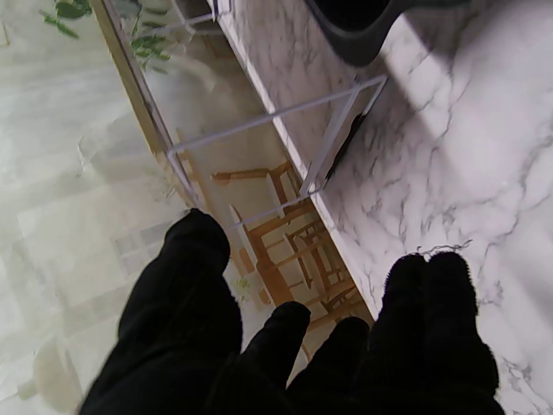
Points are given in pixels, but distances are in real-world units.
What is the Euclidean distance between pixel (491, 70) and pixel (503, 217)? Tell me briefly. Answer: Close to 91 millimeters.
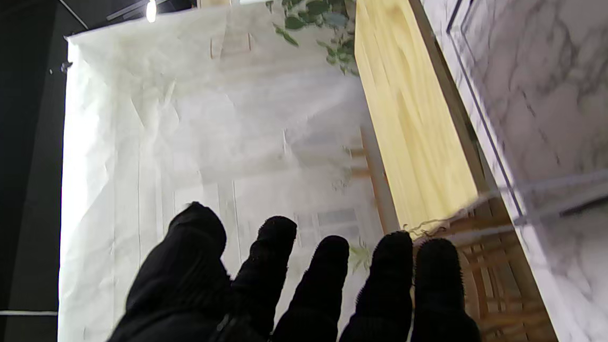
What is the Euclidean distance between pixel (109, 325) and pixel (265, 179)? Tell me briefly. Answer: Close to 533 millimeters.
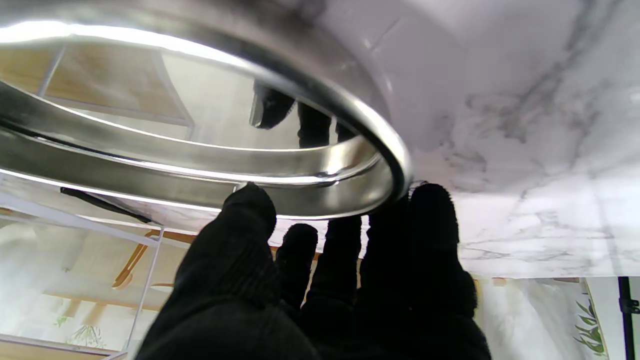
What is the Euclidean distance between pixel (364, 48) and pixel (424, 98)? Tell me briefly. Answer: Close to 24 millimeters.
